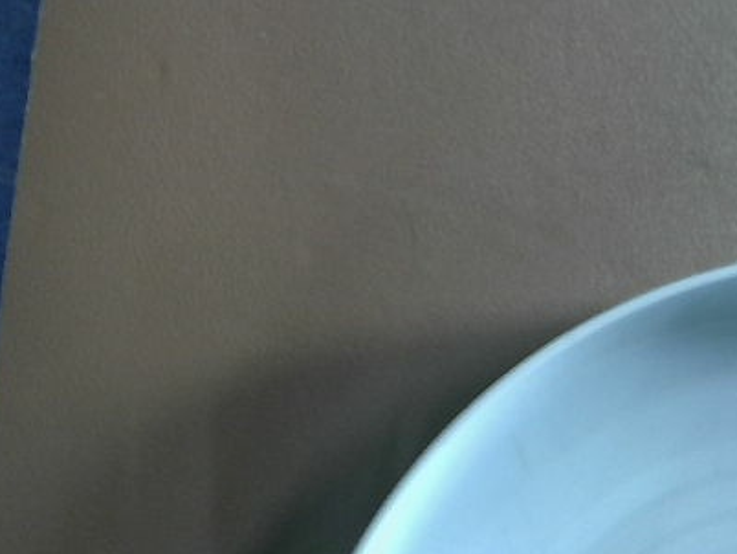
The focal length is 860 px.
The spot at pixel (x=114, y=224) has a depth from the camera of 0.149 m.
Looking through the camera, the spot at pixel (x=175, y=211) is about 0.151 m away.
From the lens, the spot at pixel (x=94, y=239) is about 0.149 m away.
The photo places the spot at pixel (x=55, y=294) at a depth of 0.148 m.
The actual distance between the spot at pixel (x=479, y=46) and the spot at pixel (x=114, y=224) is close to 0.073 m.
